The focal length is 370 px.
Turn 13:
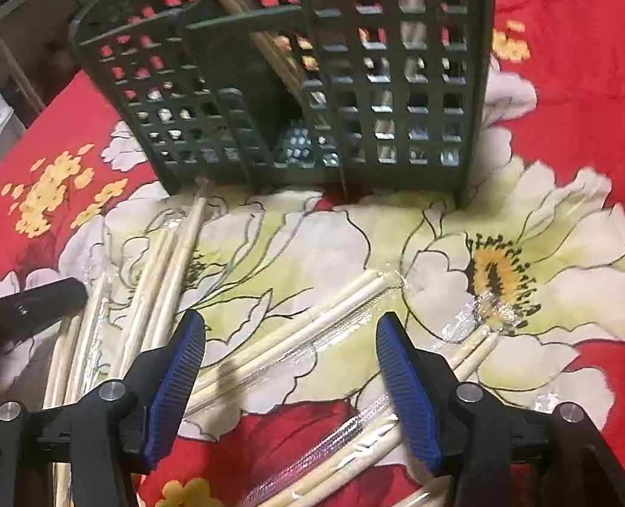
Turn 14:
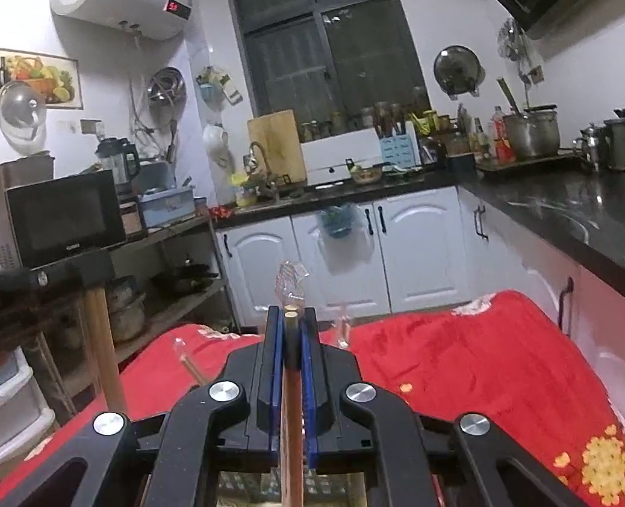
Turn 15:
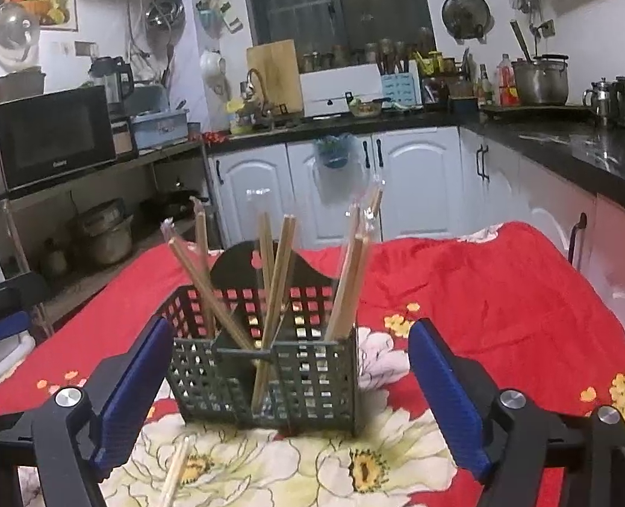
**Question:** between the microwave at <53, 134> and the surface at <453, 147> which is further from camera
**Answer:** surface at <453, 147>

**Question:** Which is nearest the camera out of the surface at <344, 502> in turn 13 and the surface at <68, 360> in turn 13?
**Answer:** surface at <344, 502> in turn 13

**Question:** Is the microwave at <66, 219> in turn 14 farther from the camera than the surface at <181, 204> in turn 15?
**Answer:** no

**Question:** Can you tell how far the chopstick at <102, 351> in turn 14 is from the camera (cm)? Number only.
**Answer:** 16.5

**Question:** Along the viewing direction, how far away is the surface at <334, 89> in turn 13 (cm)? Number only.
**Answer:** 13.3

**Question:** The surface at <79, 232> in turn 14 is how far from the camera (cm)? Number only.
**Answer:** 101.1

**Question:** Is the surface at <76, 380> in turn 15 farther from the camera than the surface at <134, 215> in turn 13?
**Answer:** yes

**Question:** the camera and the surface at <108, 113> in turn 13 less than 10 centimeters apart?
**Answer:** no

